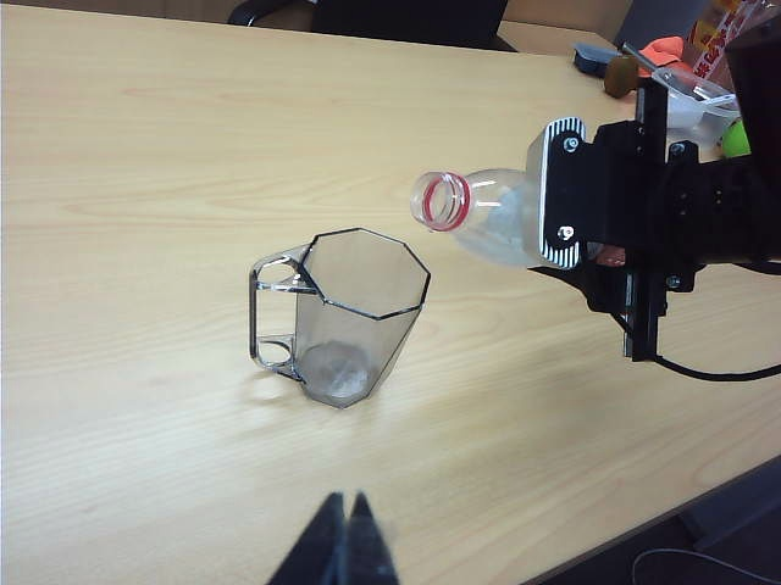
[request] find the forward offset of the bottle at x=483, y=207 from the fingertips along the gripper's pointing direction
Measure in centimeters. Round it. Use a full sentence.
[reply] Looking down the gripper's axis, the fingertips are behind the bottle at x=483, y=207 by 23 cm.
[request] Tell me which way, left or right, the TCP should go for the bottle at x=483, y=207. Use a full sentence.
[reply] Compared with the jaws, the bottle at x=483, y=207 is off to the right.
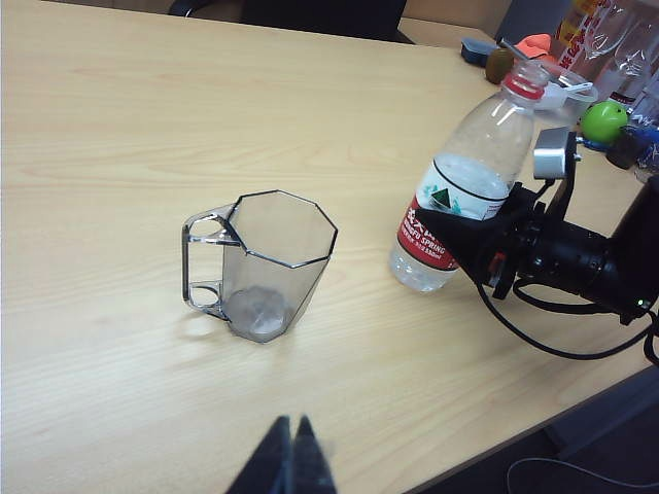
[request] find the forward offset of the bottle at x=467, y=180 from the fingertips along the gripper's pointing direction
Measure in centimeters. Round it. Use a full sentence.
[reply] Looking down the gripper's axis, the fingertips are behind the bottle at x=467, y=180 by 30 cm.
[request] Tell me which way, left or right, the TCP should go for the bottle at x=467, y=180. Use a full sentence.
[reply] Compared with the jaws, the bottle at x=467, y=180 is off to the right.
